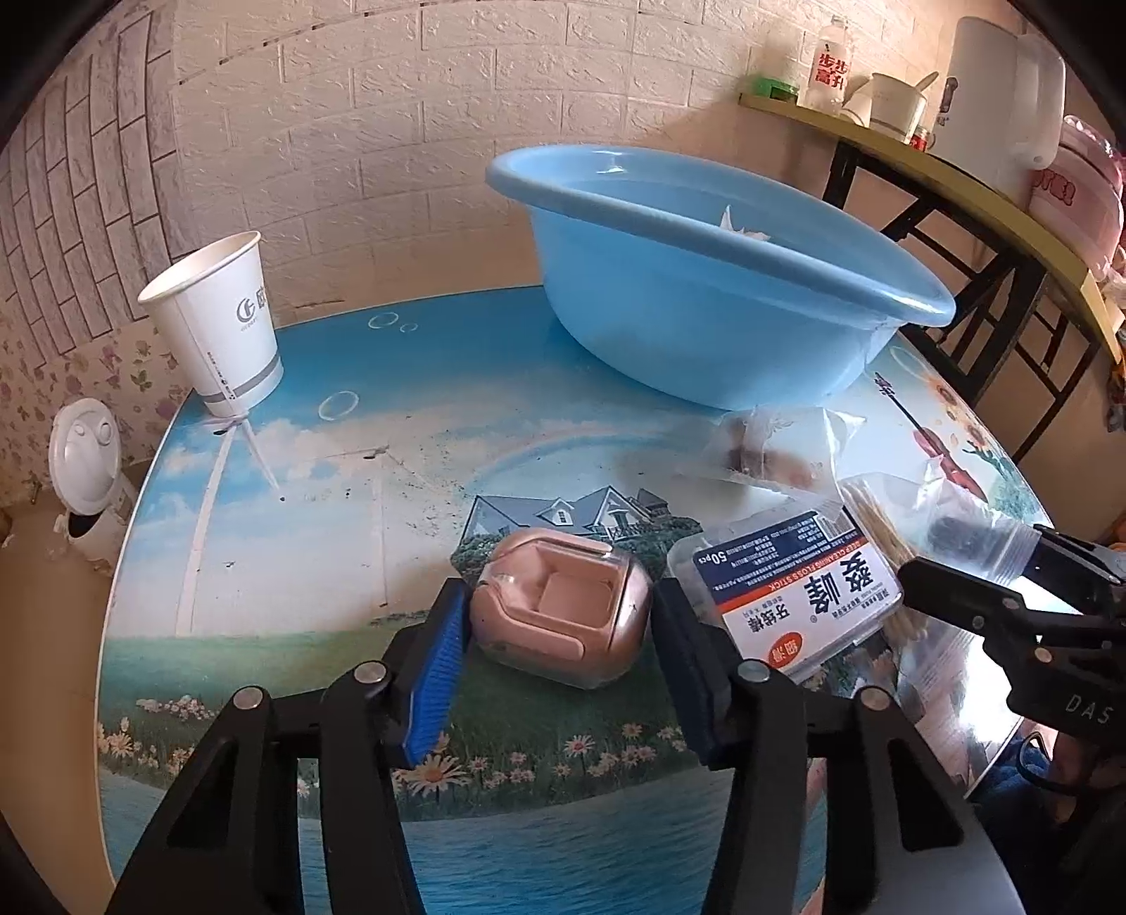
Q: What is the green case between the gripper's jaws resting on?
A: The case between the jaws is pink rather than green, and it is on the printed tabletop.
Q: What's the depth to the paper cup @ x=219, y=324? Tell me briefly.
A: 147mm or so.
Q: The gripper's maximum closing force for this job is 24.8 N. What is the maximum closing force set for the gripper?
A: The maximum closing force is set to 24.8 N.
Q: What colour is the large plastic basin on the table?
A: The basin is light blue.
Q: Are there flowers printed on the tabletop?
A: Yes, there are daisy-like flowers printed on the tabletop.
